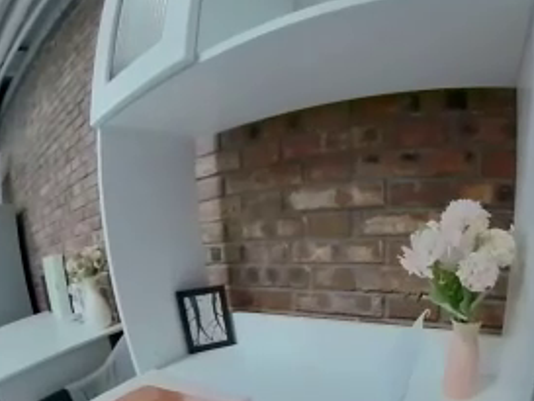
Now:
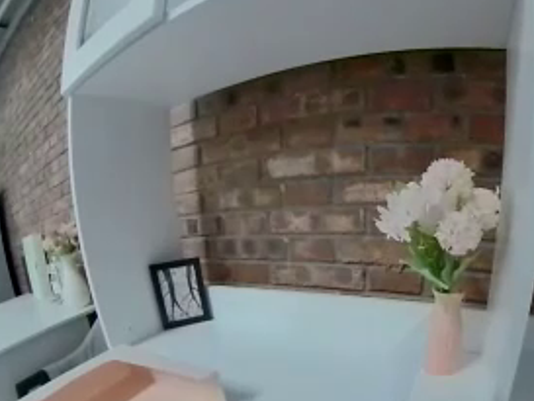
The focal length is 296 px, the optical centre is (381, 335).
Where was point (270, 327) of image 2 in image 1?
[293, 353]
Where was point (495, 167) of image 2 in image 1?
[507, 200]
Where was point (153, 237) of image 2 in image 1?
[179, 264]
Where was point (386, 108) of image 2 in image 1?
[403, 145]
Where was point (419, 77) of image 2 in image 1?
[434, 114]
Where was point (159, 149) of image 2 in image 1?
[184, 180]
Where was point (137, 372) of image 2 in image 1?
[168, 396]
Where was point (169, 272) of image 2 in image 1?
[195, 299]
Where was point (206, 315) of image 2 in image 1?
[230, 340]
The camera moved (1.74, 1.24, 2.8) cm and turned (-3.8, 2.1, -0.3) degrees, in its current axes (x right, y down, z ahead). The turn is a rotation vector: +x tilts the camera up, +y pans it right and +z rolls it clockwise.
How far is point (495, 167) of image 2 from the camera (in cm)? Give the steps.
Same point in image 1: (507, 200)
Lens distortion: too large to triangulate
Depth ≈ 46.5 cm
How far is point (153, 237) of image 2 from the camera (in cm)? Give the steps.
Same point in image 1: (179, 264)
Lens distortion: too large to triangulate
Depth ≈ 54.8 cm
